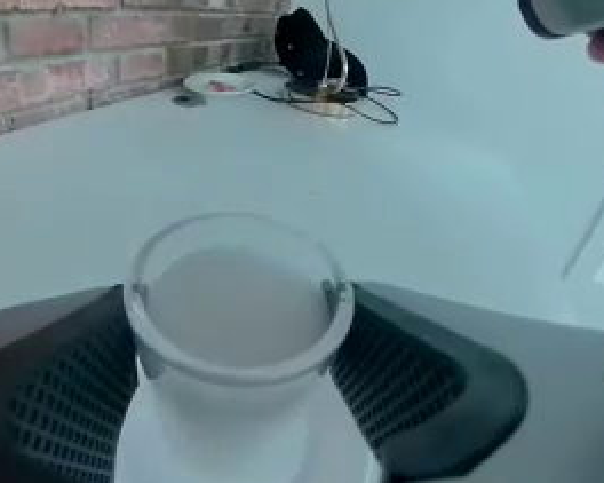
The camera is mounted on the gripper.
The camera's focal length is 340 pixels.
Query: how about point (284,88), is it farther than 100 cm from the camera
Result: No
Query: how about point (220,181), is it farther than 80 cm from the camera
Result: No
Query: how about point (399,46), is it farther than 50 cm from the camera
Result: Yes
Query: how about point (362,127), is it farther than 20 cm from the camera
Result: Yes
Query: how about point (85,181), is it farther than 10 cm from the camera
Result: Yes
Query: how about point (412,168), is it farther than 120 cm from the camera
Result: No
